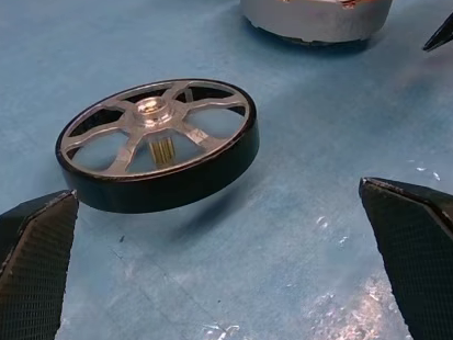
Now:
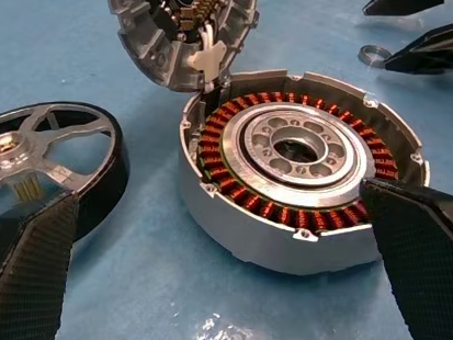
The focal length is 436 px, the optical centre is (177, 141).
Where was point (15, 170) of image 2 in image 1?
[158, 128]
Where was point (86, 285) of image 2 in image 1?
[206, 243]
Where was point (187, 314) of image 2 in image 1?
[300, 287]
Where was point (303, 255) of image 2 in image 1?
hidden
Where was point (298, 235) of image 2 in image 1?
hidden
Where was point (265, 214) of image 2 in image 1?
hidden
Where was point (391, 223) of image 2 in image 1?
on the gripper
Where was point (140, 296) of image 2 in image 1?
[256, 262]
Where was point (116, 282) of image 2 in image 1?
[234, 245]
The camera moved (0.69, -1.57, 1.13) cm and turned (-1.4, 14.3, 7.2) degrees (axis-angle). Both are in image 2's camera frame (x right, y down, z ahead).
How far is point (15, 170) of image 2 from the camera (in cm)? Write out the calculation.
In image 1: (158, 128)
Lens distortion: small
With the camera's turn undone = (158, 128) rotated by (1.4, -14.3, -7.2) degrees = (43, 126)
Shift in y = 126 − 170 = -44 px
Pixels from centre = 126 − 141 = -15 px
Depth = (focal length × move down − pixels from centre × move ahead) ÷ shift = (436 × (-1.57) − (-15) × 1.13) ÷ (-44) = (-684.52 − (-16.95)) ÷ (-44) = -667.57 ÷ (-44) = 15.2 cm
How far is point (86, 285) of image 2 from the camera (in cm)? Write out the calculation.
In image 1: (206, 243)
Lens distortion: small
With the camera's turn undone = (206, 243) rotated by (1.4, -14.3, -7.2) degrees = (109, 235)
Shift in y = 235 − 285 = -50 px
Pixels from centre = 235 − 141 = 94 px
Depth = (focal length × move down − pixels from centre × move ahead) ÷ shift = (436 × (-1.57) − 94 × 1.13) ÷ (-50) = (-684.52 − 106.22) ÷ (-50) = -790.74 ÷ (-50) = 15.8 cm
